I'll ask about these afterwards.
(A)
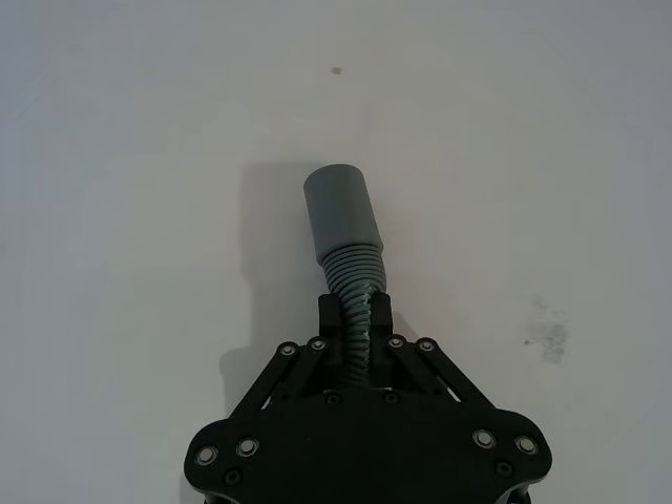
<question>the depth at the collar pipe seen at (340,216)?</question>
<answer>Around 18.2 cm.</answer>
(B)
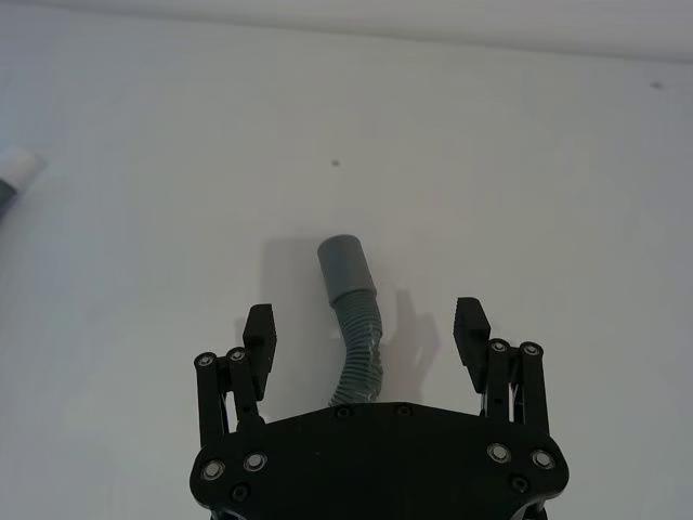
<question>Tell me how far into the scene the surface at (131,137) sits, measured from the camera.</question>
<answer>Close to 35.6 cm.</answer>
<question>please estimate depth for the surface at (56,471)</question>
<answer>That's 24.4 cm.</answer>
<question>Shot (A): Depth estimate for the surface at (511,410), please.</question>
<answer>It's about 17.7 cm away.</answer>
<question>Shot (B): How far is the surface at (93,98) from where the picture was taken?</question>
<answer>Its depth is about 37.7 cm.</answer>
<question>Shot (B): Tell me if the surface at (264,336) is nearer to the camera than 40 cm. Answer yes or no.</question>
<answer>Yes</answer>
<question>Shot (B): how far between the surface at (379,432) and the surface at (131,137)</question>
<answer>About 34.6 cm apart.</answer>
